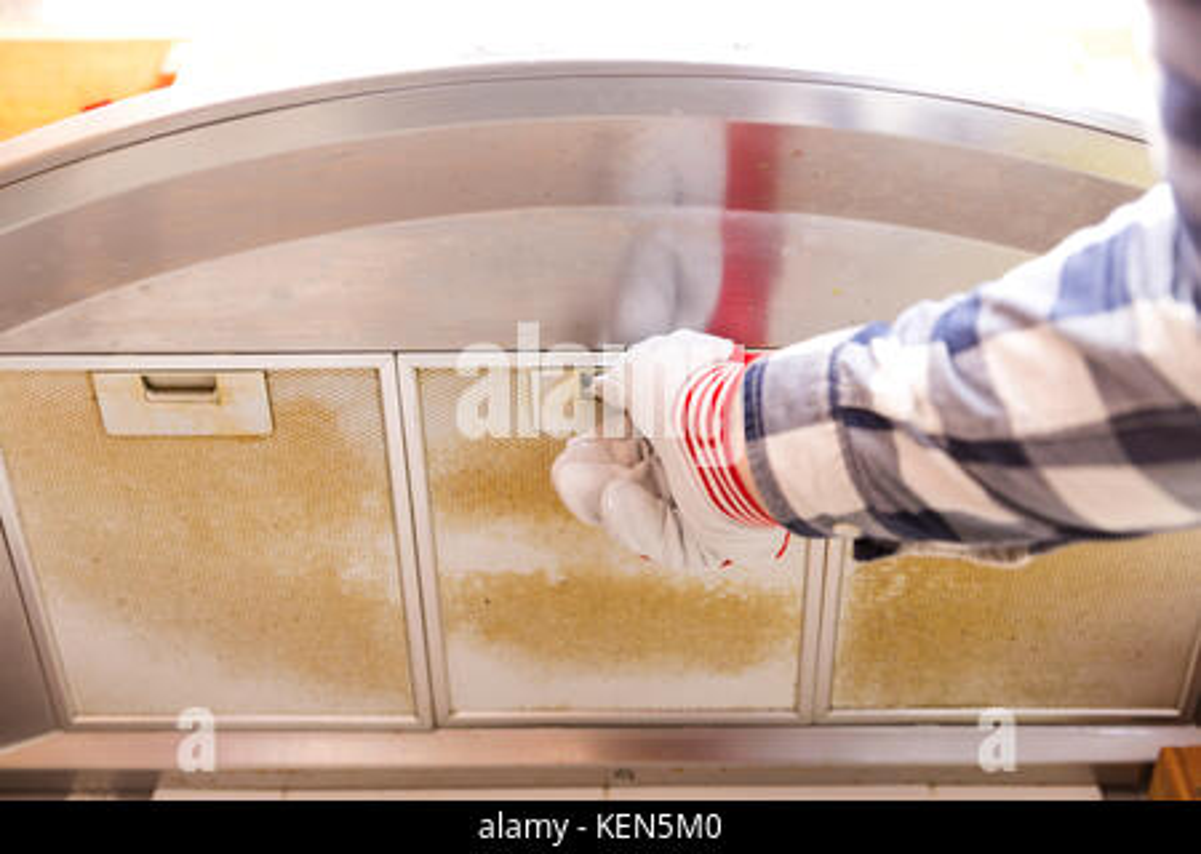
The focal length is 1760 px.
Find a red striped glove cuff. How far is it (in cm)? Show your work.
Location: (719, 441)
Endpoints: (703, 372), (737, 521)
Size in pixels = sqrt((737 - 703)^2 + (521 - 372)^2) = 153 px
True size ≈ 7.3 cm
Depth = focal length * true size / size in pixels = 1760 * 7.3 / 153 = 84.0 cm
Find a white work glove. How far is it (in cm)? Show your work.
Location: (671, 460)
Endpoints: (641, 342), (697, 569)
Size in pixels = sqrt((697 - 641)^2 + (569 - 342)^2) = 234 px
True size ≈ 12.5 cm
Depth = focal length * true size / size in pixels = 1760 * 12.5 / 234 = 94.0 cm
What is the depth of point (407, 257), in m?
1.039
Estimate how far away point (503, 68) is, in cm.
100.0
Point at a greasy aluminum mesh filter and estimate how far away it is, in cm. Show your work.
Location: (583, 591)
Endpoints: (431, 495), (791, 708)
Size in pixels = sqrt((791 - 431)^2 + (708 - 495)^2) = 418 px
True size ≈ 29.1 cm
Depth = focal length * true size / size in pixels = 1760 * 29.1 / 418 = 122.5 cm
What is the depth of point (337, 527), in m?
1.176
